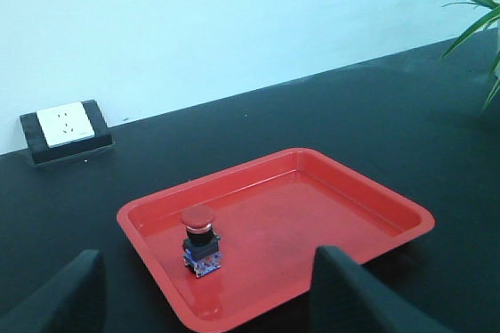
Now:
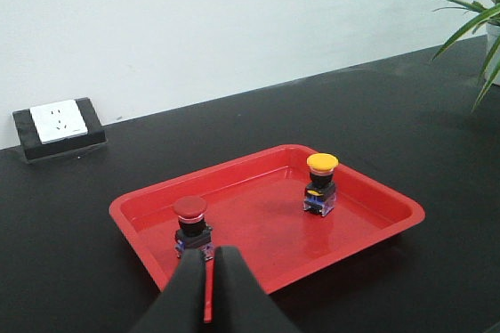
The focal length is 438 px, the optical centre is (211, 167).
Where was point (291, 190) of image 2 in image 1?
[299, 195]
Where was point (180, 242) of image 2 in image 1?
[188, 251]
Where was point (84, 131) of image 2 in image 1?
[91, 134]
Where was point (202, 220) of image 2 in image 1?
[210, 230]
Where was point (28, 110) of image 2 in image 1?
[34, 114]
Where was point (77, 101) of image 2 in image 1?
[84, 103]
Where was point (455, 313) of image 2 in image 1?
[466, 325]
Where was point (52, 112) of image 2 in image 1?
[58, 115]
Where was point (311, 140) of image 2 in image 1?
[319, 141]
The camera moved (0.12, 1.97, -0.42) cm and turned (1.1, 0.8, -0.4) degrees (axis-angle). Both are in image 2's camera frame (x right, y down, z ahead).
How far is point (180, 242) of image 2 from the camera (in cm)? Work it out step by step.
In image 1: (188, 251)
Lens distortion: small
With the camera's turn undone = (188, 251) rotated by (-1.1, -0.8, 0.4) degrees = (181, 260)
Parallax in y = 260 - 242 = 18 px
Pixels from centre = 260 - 167 = 93 px
Depth = (focal length * move down - pixels from centre * move ahead) / parallax = (438 * 1.97 - 93 * (-0.42)) / 18 = (862.86 - (-39.06)) / 18 = 901.92 / 18 = 50.1 cm
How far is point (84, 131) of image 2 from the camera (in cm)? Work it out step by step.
In image 1: (91, 134)
Lens distortion: small
With the camera's turn undone = (91, 134) rotated by (-1.1, -0.8, 0.4) degrees = (85, 141)
Parallax in y = 141 - 131 = 10 px
Pixels from centre = 141 - 167 = -26 px
Depth = (focal length * move down - pixels from centre * move ahead) / parallax = (438 * 1.97 - (-26) * (-0.42)) / 10 = (862.86 - 10.92) / 10 = 851.94 / 10 = 85.2 cm
